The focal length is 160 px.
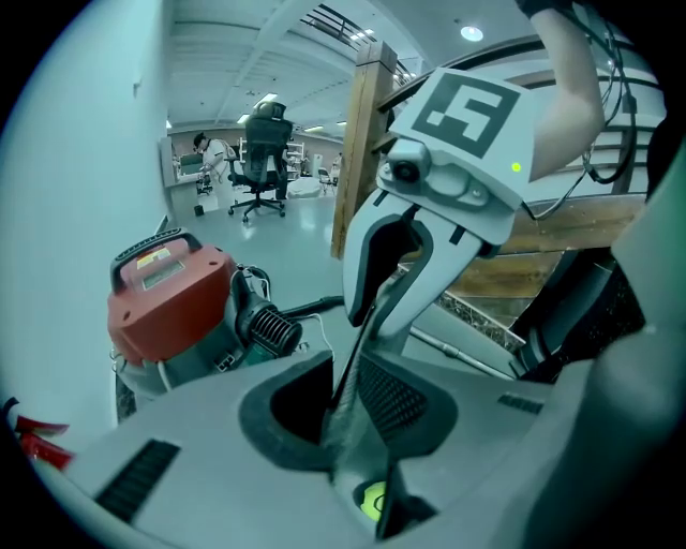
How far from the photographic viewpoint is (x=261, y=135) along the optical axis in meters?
1.095

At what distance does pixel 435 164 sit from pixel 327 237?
1.311 metres

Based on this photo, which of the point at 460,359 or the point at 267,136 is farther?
the point at 267,136

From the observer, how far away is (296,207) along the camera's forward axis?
2.084 metres

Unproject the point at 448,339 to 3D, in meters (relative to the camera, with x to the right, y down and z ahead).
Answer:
(0.468, 0.286, 0.616)

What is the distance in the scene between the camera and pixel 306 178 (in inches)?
148.21

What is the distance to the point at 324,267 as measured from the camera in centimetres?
97.1

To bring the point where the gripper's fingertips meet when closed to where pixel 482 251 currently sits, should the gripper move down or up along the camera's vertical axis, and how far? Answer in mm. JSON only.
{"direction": "up", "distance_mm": 71}

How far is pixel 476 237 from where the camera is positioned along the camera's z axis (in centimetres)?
8.8

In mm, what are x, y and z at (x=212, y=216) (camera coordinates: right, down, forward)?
(-1531, -696, 1547)

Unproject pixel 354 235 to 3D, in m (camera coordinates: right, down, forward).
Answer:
(0.009, -0.033, 0.130)

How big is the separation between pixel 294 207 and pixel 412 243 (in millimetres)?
2243

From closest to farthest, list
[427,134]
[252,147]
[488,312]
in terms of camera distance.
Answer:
[427,134], [488,312], [252,147]

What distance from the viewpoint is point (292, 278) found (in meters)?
0.851

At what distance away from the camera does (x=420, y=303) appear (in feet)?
0.325

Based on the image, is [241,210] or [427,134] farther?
[241,210]

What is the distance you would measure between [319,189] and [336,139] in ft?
9.027

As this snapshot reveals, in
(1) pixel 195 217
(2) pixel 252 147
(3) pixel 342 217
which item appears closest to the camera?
(3) pixel 342 217

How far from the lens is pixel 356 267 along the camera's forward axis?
126mm

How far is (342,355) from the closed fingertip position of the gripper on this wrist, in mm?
488

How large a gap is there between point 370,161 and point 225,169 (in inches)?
90.15

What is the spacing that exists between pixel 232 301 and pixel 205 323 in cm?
4.2

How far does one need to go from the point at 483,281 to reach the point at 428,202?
0.776 metres

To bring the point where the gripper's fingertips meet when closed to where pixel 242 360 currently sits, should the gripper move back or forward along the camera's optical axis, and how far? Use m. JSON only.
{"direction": "forward", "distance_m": 0.081}

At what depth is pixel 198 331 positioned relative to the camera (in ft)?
0.477

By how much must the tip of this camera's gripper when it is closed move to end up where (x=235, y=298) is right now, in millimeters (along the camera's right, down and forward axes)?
(-134, -26, 59)

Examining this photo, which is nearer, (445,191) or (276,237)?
(445,191)
